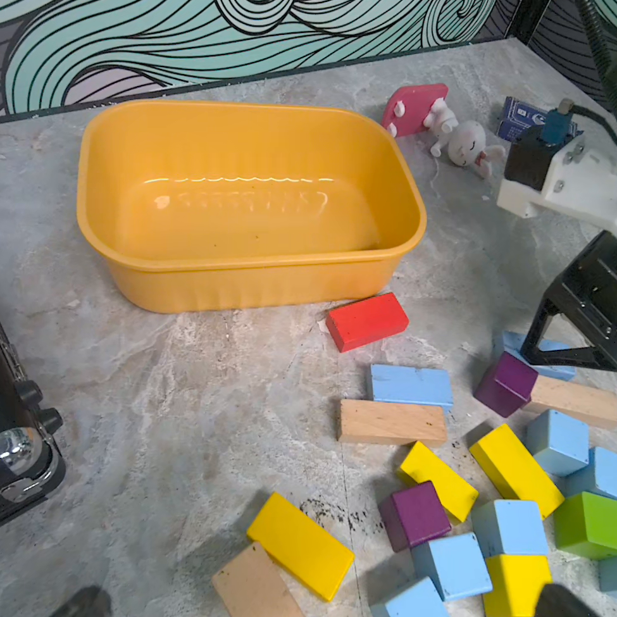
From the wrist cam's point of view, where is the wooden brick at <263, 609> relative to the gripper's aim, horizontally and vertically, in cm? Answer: 2.9 centimetres to the left; 11.5 centimetres down
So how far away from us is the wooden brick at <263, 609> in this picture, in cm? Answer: 21.4 centimetres
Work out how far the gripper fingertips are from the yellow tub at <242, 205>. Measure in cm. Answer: 34.7 centimetres
